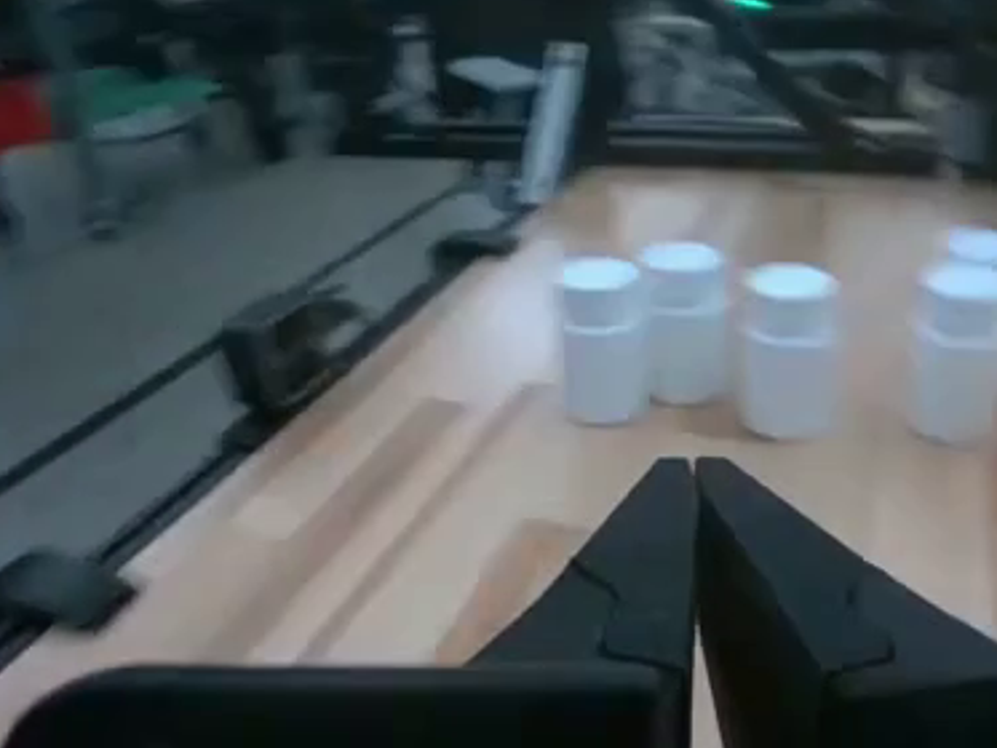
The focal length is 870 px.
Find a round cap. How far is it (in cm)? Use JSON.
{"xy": [597, 279], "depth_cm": 38.5}
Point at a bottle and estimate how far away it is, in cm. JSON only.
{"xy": [680, 265], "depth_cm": 39.2}
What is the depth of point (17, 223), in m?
3.202
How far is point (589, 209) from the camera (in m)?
0.682
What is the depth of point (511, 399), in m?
0.434
